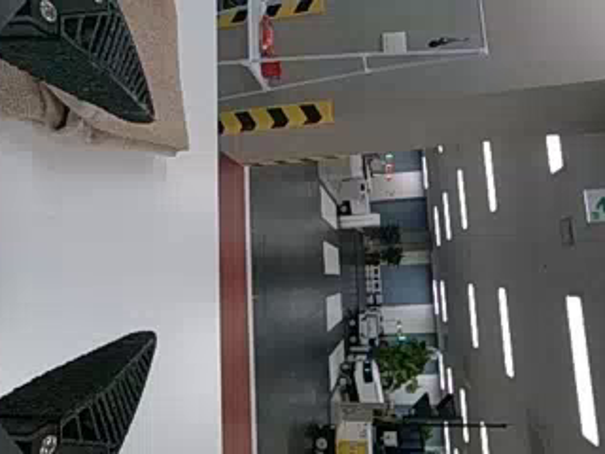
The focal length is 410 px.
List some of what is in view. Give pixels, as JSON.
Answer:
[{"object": "towel", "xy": [161, 57]}]

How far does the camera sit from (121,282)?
1.278ft

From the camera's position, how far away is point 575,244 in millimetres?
3527

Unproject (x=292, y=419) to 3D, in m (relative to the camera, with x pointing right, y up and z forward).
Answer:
(-0.101, -1.937, 4.140)

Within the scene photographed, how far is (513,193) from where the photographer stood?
16.963ft

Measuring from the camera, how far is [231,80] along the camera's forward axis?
2295 millimetres

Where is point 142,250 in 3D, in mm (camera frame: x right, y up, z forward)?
(-162, -24, 424)

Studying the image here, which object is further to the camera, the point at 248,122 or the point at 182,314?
the point at 248,122

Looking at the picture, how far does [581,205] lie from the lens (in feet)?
11.055

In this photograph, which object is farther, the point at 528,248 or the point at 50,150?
the point at 528,248

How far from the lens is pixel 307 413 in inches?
187.31

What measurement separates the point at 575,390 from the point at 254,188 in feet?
11.485

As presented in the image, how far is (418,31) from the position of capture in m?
2.153

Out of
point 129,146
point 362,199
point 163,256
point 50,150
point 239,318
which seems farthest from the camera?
point 362,199

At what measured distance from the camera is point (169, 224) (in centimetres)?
47.7

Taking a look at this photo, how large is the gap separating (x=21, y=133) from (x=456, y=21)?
2319 mm

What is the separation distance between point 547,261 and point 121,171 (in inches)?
184.55

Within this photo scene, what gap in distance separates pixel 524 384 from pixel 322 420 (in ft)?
8.873
